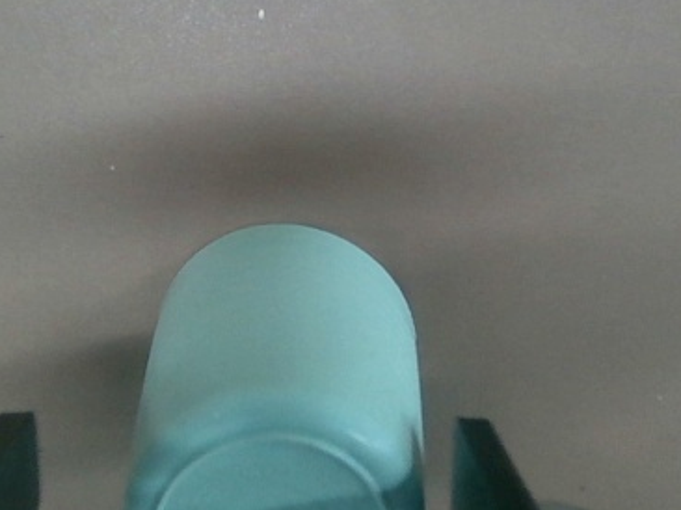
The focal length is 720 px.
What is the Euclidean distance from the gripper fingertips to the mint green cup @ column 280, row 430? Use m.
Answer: 0.043 m.
